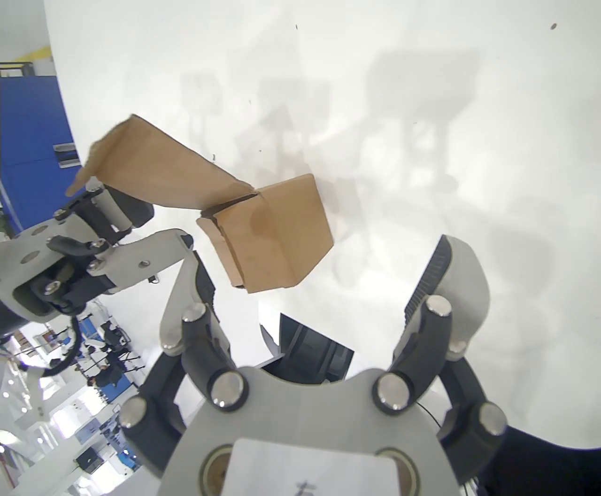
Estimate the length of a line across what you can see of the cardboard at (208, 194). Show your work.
Real span ≈ 17.3 cm
Endpoints: (104, 137), (322, 257)
Apparent span = √((322 − 104)² + (257 − 137)²) = 249 px
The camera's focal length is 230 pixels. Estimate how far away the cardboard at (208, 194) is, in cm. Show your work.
Depth = focal length × real span / apparent span = 230 × 17.3 / 249 = 16.0 cm
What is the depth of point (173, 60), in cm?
24.7
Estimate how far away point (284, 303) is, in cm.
32.4
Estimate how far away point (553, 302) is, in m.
0.17
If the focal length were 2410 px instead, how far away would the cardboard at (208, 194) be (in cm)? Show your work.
Depth = focal length × real span / apparent span = 2410 × 17.3 / 249 = 167.4 cm
